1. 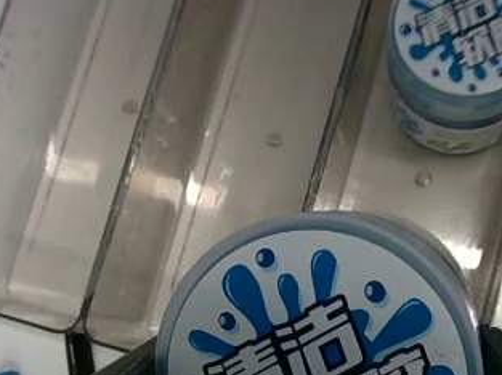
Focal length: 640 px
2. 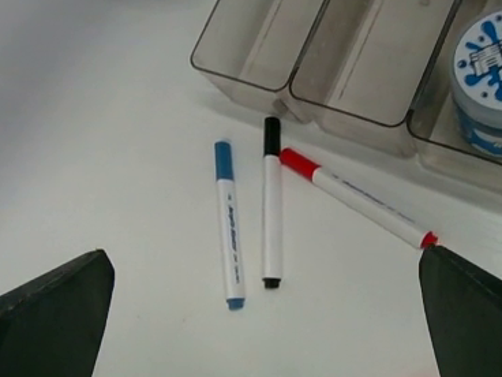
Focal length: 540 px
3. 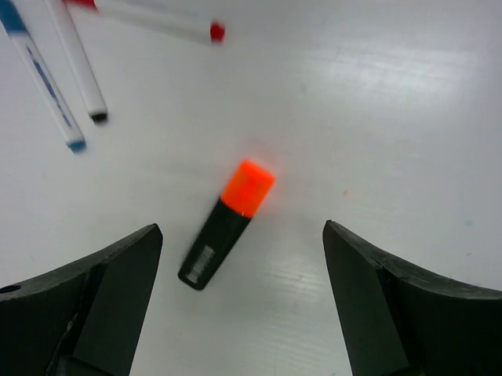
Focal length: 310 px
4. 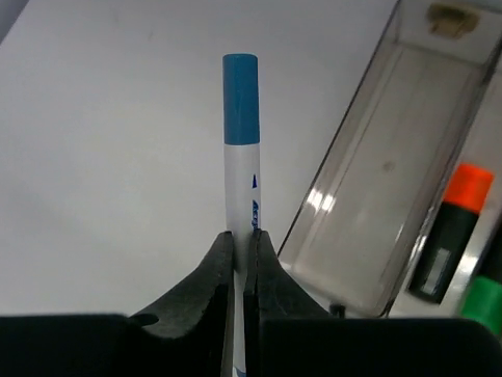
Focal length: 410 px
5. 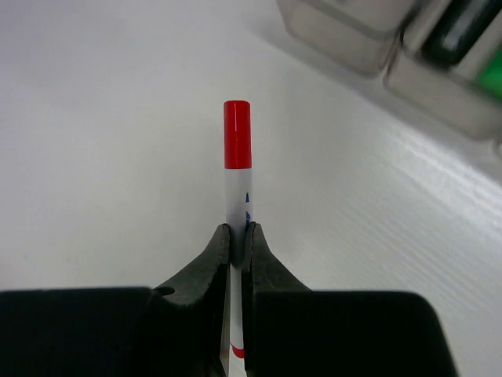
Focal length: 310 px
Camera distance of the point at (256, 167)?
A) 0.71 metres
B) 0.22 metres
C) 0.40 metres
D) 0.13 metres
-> B) 0.22 metres
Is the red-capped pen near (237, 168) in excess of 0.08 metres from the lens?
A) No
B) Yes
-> B) Yes
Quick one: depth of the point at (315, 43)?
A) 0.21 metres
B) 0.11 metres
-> A) 0.21 metres
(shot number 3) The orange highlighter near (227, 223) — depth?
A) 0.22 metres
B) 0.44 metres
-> A) 0.22 metres
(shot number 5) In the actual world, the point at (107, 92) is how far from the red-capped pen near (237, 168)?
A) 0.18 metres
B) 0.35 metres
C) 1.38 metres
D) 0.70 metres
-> A) 0.18 metres
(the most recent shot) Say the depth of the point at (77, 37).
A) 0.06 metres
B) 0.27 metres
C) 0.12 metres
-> B) 0.27 metres
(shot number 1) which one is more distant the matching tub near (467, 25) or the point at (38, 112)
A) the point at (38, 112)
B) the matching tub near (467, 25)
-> A) the point at (38, 112)
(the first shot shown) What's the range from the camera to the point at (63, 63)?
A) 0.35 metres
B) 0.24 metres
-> A) 0.35 metres
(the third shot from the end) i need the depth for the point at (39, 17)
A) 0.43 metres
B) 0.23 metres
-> B) 0.23 metres
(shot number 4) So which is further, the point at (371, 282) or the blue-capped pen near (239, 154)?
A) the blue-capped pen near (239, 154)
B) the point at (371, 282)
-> B) the point at (371, 282)
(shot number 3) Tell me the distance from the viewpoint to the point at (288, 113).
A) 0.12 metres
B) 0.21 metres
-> B) 0.21 metres
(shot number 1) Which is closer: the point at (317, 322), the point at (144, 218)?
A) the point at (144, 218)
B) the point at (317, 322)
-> B) the point at (317, 322)
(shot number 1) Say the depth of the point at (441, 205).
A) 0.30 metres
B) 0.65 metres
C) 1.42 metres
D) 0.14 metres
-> A) 0.30 metres
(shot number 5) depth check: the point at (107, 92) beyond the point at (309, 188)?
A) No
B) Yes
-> B) Yes
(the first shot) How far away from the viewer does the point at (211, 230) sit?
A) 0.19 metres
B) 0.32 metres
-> B) 0.32 metres
